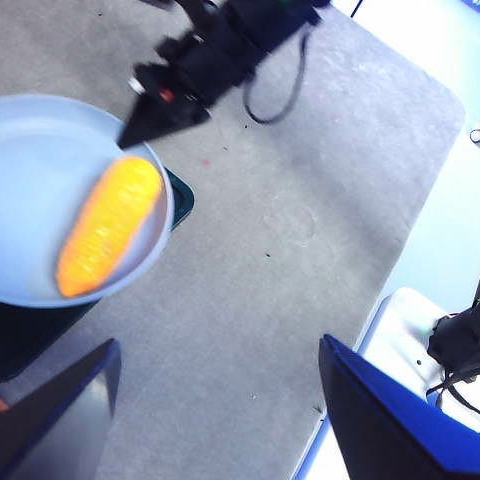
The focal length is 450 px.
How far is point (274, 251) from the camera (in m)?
0.504
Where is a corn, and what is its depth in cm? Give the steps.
Position in the image: (121, 200)
Edge pixels: (63, 294), (146, 161)
Apparent span = sqrt((146 - 63)^2 + (294 - 161)^2) = 157 px
True span: about 14.5 cm
Distance = focal length * true span / apparent span = 450 * 14.5 / 157 = 41.6 cm
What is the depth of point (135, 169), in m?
0.425
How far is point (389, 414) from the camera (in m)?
0.082
